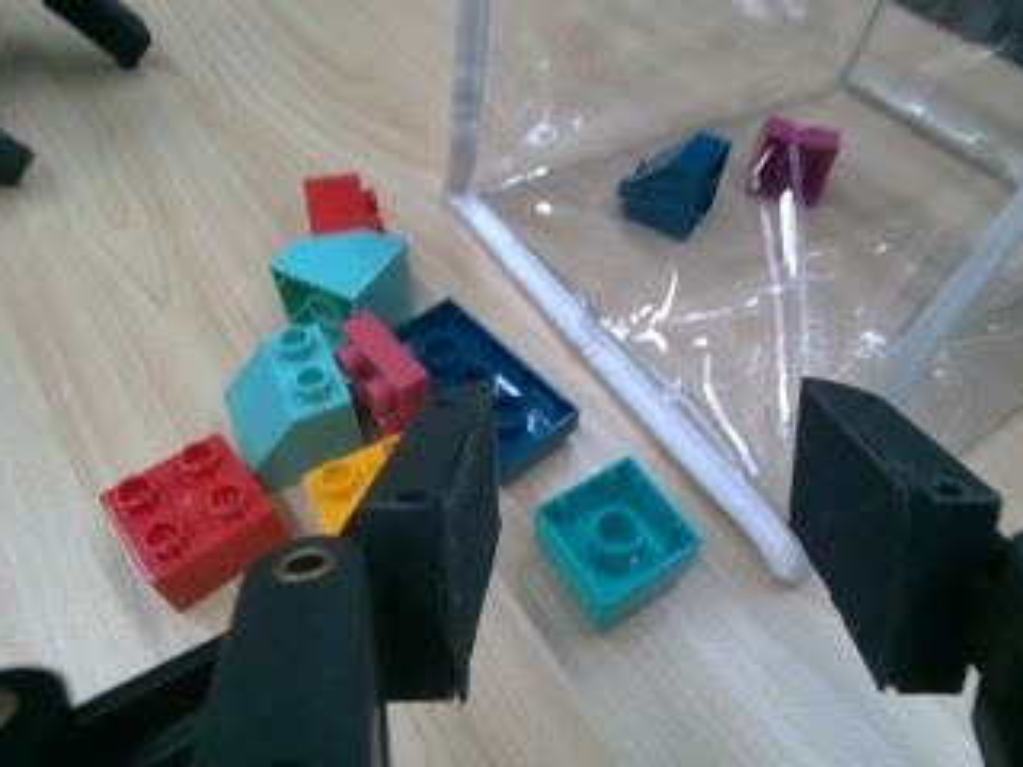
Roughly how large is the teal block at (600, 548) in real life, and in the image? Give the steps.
Real size ~ 3.4 cm
Endpoints: (561, 576), (669, 501)
Size in the image = sqrt((669 - 561)**2 + (576 - 501)**2) = 131 px
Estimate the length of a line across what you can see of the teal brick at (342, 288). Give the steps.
Real size ~ 3.9 cm
Endpoints: (283, 298), (406, 278)
Size in the image = sqrt((406 - 283)**2 + (298 - 278)**2) = 125 px
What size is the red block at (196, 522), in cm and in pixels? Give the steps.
Real size ~ 3.4 cm
Endpoints: (160, 464), (230, 576)
Size in the image = sqrt((230 - 160)**2 + (576 - 464)**2) = 132 px
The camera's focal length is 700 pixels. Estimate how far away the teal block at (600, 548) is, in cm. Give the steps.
Distance = focal length * real size / size in the image = 700 * 3.4 / 131 = 18.2 cm
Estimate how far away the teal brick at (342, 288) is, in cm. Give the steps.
Distance = focal length * real size / size in the image = 700 * 3.9 / 125 = 21.8 cm
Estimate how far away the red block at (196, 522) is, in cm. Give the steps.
Distance = focal length * real size / size in the image = 700 * 3.4 / 132 = 18.0 cm
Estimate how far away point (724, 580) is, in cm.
19.7
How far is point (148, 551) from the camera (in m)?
0.163
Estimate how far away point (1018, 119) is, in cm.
37.3
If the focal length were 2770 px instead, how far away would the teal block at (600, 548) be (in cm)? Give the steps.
Distance = focal length * real size / size in the image = 2770 * 3.4 / 131 = 71.9 cm
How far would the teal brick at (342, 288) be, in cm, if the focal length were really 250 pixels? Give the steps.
Distance = focal length * real size / size in the image = 250 * 3.9 / 125 = 7.8 cm
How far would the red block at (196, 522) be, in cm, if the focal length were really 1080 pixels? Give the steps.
Distance = focal length * real size / size in the image = 1080 * 3.4 / 132 = 27.8 cm
